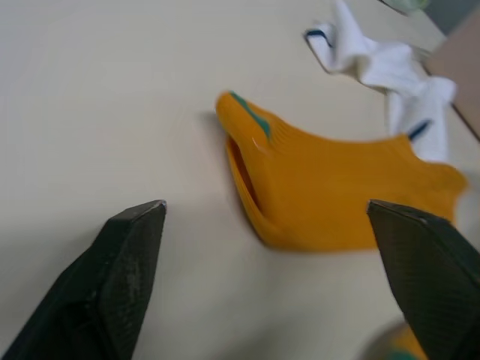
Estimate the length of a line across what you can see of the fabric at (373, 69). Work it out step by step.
Actual size ≈ 16.2 cm
Endpoints: (319, 25), (445, 127)
Size in the image = √((445 - 319)² + (127 - 25)²) = 162 px
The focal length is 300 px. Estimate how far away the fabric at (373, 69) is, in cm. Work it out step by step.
Depth = focal length × actual size / size in the image = 300 × 16.2 / 162 = 30.0 cm
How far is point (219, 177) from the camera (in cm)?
14.3
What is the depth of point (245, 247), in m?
0.130
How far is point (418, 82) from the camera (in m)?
0.347
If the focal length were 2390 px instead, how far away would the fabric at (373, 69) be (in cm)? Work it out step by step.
Depth = focal length × actual size / size in the image = 2390 × 16.2 / 162 = 239.0 cm
